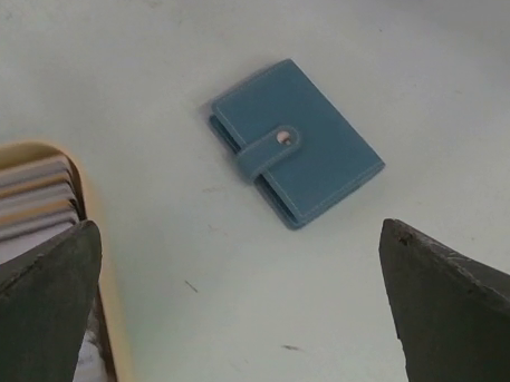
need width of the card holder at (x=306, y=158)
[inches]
4.2
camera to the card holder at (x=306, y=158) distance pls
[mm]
318
